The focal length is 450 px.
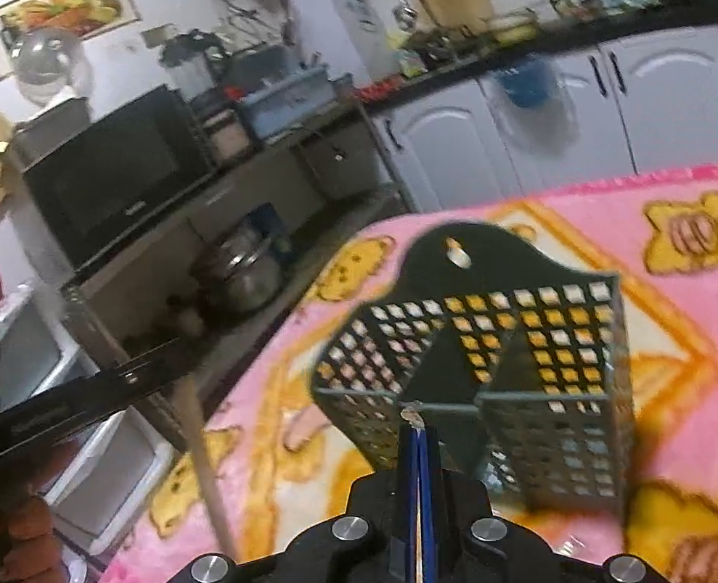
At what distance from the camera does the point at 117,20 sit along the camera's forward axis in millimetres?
1189

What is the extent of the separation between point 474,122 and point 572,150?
33.9 centimetres

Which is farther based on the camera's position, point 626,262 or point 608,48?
point 608,48

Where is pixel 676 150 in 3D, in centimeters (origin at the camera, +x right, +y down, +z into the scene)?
(95.6, -46.6, 106.9)

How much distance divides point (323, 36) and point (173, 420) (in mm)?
1615

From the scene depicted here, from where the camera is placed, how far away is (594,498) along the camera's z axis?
202 mm

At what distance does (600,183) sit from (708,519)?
1.616ft

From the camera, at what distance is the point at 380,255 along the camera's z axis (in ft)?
2.265

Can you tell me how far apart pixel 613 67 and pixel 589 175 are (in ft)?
1.277

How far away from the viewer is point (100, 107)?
1.174m

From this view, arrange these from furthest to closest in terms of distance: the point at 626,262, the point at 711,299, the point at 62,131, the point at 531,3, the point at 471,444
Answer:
the point at 531,3 → the point at 62,131 → the point at 626,262 → the point at 711,299 → the point at 471,444

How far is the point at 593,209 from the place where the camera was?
498 mm

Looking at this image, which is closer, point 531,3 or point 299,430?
point 299,430

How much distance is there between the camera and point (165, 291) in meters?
1.306

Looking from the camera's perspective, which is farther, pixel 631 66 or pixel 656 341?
pixel 631 66

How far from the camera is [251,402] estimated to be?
521 mm

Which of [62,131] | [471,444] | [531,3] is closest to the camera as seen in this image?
[471,444]

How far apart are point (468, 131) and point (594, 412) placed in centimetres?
141.7

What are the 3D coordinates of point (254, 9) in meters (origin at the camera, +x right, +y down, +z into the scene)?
(-0.488, -1.225, 1.617)

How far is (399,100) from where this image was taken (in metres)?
1.477

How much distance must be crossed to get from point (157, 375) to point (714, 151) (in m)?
1.491

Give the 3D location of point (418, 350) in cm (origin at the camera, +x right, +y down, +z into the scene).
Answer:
(4.1, 4.1, 30.7)

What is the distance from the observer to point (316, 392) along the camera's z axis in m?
0.266
